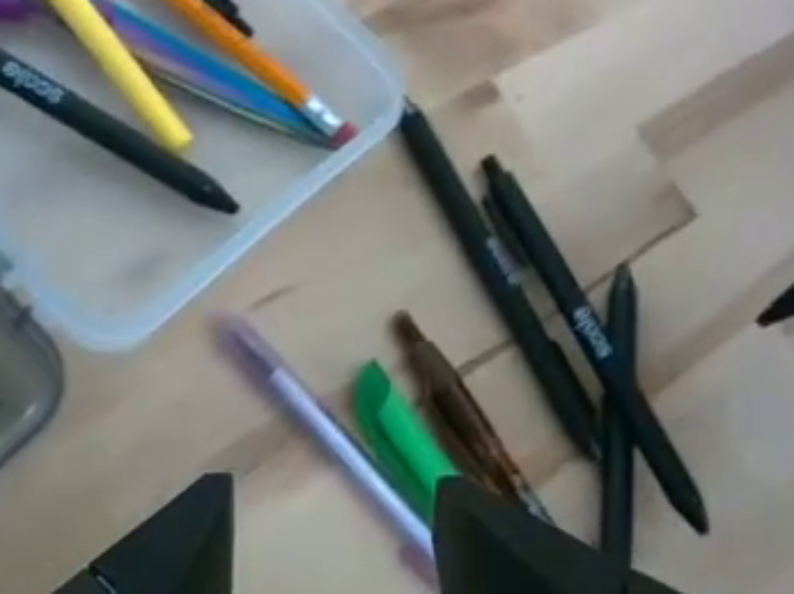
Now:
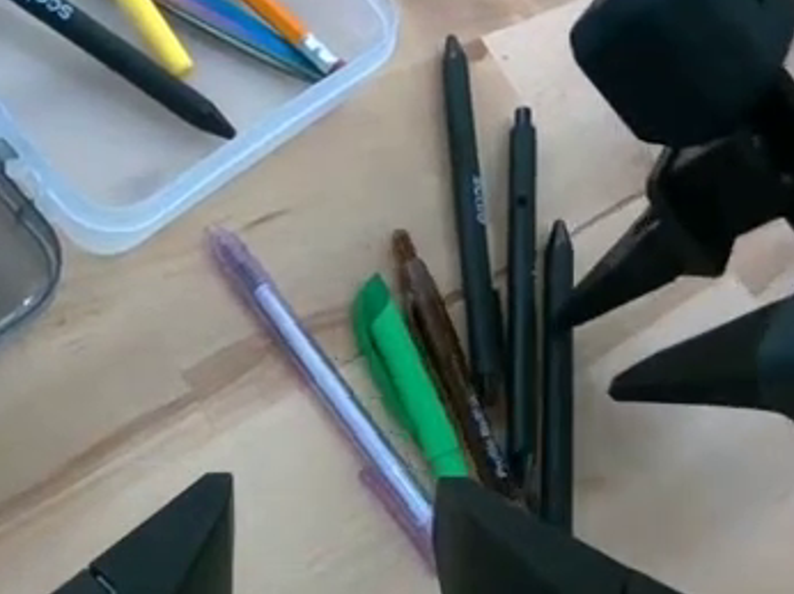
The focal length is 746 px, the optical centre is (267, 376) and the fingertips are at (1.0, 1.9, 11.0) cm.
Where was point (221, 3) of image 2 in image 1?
[218, 68]
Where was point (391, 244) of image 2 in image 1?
[395, 326]
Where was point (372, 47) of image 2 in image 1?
[377, 105]
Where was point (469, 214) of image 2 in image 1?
[495, 272]
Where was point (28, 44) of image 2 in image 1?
[19, 128]
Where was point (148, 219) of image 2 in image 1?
[152, 313]
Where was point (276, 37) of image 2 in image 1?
[278, 101]
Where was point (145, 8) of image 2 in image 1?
[136, 78]
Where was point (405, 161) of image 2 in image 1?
[415, 226]
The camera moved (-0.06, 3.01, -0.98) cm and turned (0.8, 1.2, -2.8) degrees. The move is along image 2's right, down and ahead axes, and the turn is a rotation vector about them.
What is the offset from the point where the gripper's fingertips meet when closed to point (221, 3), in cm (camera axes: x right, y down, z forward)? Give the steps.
Match in image 1: (218, 68)
Lens distortion: small
Corrected for the turn = (218, 68) rotated by (-0.8, -1.2, 2.8) degrees = (217, 77)
Parallax in y = 77 - 3 = 74 px
Pixels from centre = 77 - 376 = -299 px
Depth = (focal length * move down - pixels from centre * move ahead) / parallax = (746 * 3.01 - (-299) * (-0.98)) / 74 = (2245.46 - 293.02) / 74 = 1952.44 / 74 = 26.4 cm
Right of the camera: about -1.7 cm
Down from the camera: about -13.3 cm
From the fingertips = (right, down, depth) - fingertips = (-1.7, -13.3, 26.4) - (1.0, 1.9, 11.0) = (-2.7, -15.2, 15.4) cm
Would the fingertips close on that exact spot? no
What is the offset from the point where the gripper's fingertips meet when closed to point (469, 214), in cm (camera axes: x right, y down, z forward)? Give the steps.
Match in image 1: (495, 272)
Lens distortion: small
Corrected for the turn = (495, 272) rotated by (-0.8, -1.2, 2.8) degrees = (482, 294)
Parallax in y = 294 - 214 = 80 px
Pixels from centre = 294 - 376 = -82 px
Depth = (focal length * move down - pixels from centre * move ahead) / parallax = (746 * 3.01 - (-82) * (-0.98)) / 80 = (2245.46 - 80.36) / 80 = 2165.1 / 80 = 27.1 cm
Right of the camera = (x - centre x) * depth / focal length = (469 - 267) * 27.1 / 746 = 7.3 cm
Down from the camera = (y - centre y) * depth / focal length = (214 - 376) * 27.1 / 746 = -5.9 cm
From the fingertips = (right, down, depth) - fingertips = (7.3, -5.9, 27.1) - (1.0, 1.9, 11.0) = (6.3, -7.8, 16.1) cm
Would the fingertips close on that exact spot? no
